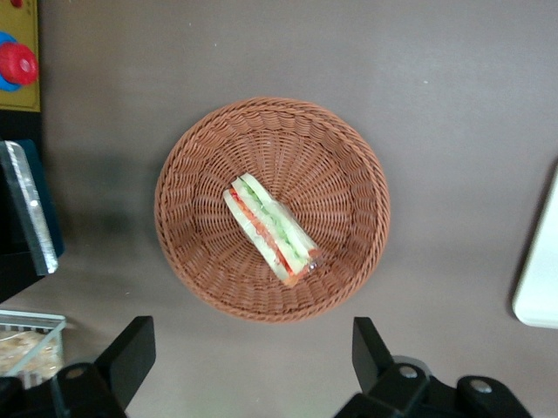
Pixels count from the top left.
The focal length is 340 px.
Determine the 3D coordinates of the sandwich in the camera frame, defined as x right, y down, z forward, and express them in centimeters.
(1.1, 4.4, 36.5)
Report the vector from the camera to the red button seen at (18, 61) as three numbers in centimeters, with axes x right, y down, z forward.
(-28.5, -16.5, 36.6)
